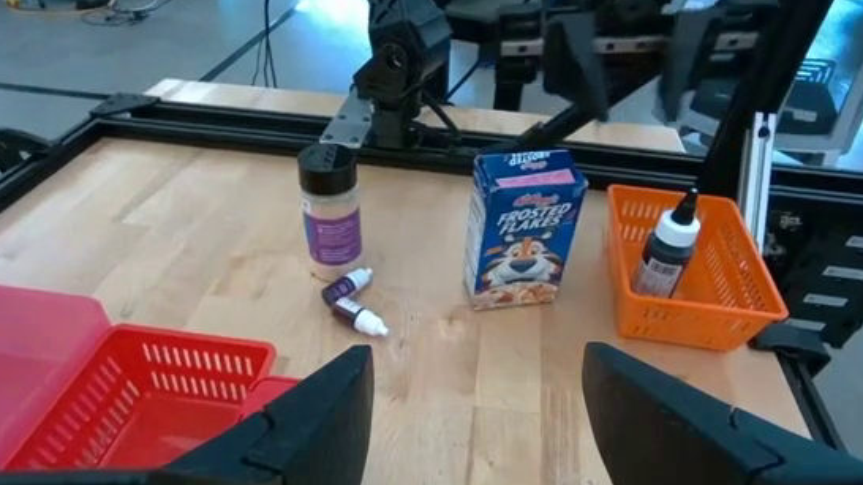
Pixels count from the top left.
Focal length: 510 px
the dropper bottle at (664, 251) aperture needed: 3.1 cm
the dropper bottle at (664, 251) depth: 37.3 cm
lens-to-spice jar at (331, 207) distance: 39.7 cm
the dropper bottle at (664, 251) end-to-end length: 8.5 cm
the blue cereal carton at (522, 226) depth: 37.4 cm
